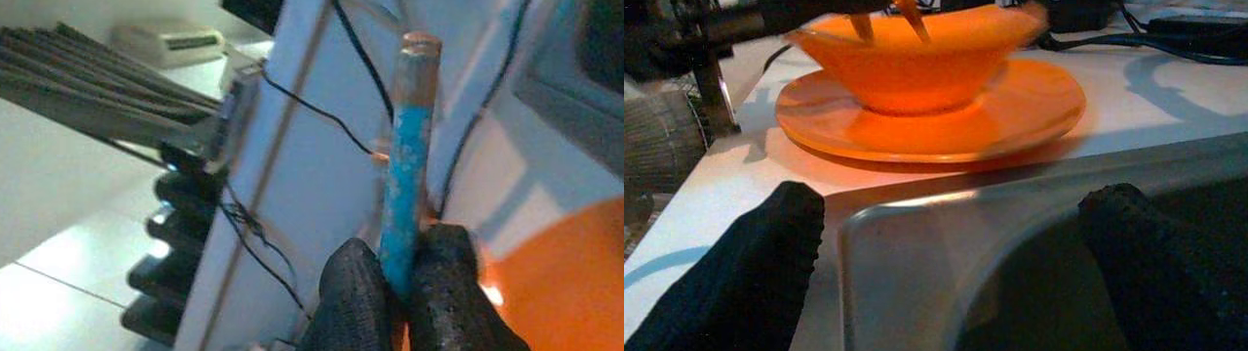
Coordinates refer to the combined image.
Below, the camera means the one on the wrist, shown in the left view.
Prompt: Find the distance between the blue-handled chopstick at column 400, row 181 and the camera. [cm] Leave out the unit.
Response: 8.7

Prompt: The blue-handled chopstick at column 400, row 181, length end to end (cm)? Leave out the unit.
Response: 4.8

